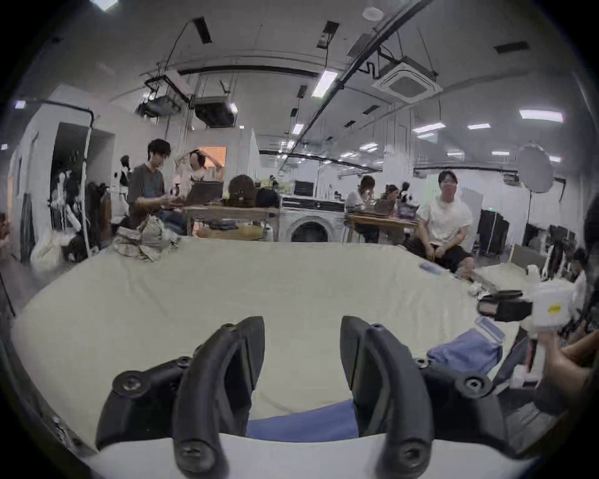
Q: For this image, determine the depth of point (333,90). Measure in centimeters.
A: 332.8 centimeters
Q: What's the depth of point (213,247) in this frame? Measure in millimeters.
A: 886 millimeters
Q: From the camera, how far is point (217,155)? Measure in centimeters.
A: 528.0 centimeters
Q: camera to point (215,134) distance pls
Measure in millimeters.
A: 5037 millimeters
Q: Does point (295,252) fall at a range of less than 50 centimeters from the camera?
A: No
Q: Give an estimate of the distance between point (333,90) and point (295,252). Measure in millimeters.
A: 4521 millimeters
